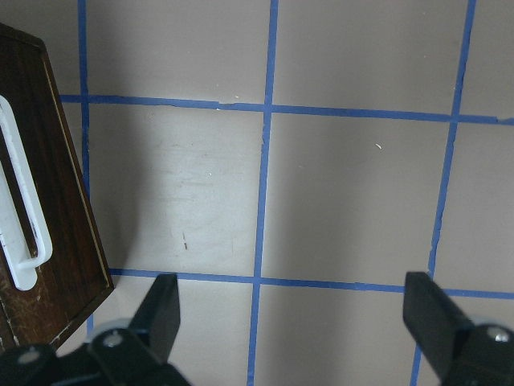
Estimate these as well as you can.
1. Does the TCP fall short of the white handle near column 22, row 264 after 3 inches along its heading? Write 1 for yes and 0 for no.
1
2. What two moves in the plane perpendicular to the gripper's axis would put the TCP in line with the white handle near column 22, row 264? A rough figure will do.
The gripper should go 24 centimetres left and 7 centimetres down.
